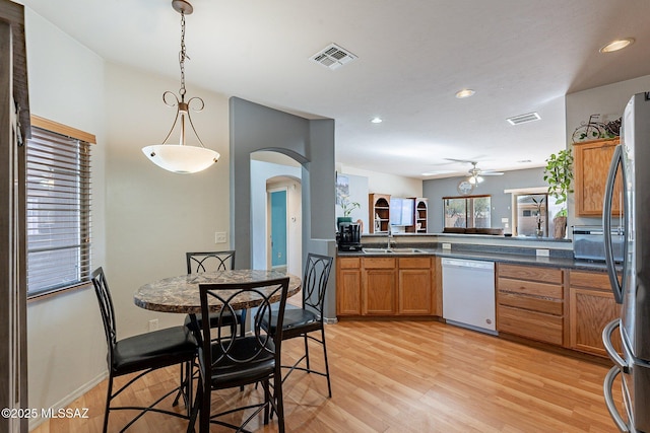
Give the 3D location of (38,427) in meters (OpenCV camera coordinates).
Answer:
(-1.80, 1.33, 1.87)

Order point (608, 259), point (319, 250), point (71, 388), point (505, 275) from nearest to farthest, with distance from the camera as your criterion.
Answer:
1. point (608, 259)
2. point (71, 388)
3. point (505, 275)
4. point (319, 250)

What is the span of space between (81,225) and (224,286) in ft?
5.58

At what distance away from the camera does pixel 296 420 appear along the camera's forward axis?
6.25 feet

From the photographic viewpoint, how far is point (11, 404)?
0.65 metres

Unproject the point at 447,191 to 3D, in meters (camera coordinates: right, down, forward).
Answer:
(3.87, -0.80, 9.40)

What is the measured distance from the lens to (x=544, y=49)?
227 centimetres

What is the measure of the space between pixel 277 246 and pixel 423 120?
4.61m

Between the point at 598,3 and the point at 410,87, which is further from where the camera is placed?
the point at 410,87

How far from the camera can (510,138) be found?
16.1ft

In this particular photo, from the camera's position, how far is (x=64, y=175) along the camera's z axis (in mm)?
2158

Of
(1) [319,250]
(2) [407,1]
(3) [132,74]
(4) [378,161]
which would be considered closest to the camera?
(2) [407,1]

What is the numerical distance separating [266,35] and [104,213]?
1.92m

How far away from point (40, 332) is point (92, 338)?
0.43 meters

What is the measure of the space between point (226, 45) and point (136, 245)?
184 centimetres

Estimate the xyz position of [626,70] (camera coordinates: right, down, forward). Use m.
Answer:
(2.65, -1.29, 2.61)

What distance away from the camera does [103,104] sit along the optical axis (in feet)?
8.04

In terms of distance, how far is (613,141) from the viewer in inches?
106

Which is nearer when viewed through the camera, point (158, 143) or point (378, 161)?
point (158, 143)

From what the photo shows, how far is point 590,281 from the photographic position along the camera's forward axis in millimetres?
2643

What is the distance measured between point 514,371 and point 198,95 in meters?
3.87

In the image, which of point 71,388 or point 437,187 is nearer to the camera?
point 71,388

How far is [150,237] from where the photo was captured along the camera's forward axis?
268 cm
